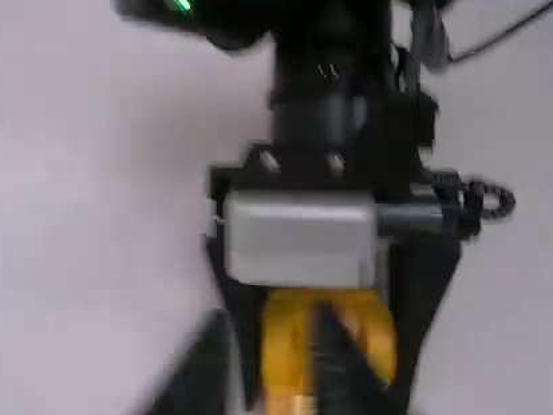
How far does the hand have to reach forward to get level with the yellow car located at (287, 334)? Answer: roughly 3.6 in
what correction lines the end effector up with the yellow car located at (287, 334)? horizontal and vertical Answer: right by 0.2 in, down by 3.7 in
